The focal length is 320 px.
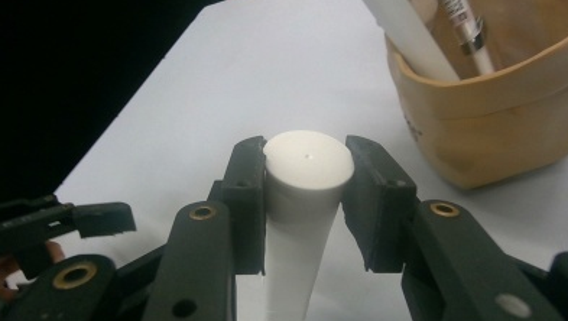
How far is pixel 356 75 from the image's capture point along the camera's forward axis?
250mm

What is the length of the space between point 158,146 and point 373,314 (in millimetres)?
296

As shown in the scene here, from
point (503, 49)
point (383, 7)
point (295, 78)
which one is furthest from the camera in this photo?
point (295, 78)

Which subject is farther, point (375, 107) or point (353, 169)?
point (375, 107)

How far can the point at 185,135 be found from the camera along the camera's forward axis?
0.340m

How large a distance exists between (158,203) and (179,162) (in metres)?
0.045

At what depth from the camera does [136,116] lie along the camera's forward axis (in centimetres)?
44.4

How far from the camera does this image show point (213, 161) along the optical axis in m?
0.287

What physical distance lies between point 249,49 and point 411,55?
28.2 centimetres

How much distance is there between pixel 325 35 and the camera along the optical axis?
30.5cm

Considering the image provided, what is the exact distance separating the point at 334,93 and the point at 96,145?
0.385m

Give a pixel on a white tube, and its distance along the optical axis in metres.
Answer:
[305,230], 0.094 metres

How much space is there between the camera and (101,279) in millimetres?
54

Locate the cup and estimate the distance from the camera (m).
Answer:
(499,129), 0.116 m

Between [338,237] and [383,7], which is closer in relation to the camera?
[383,7]

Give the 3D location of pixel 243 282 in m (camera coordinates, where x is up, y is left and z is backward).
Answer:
(-0.077, 0.026, -0.197)

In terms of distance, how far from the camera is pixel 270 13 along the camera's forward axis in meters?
0.400

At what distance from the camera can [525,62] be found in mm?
94

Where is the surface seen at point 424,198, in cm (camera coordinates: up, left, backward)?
(-2.0, -7.5, -16.7)

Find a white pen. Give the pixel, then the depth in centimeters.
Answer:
(466, 29), 13.3 centimeters
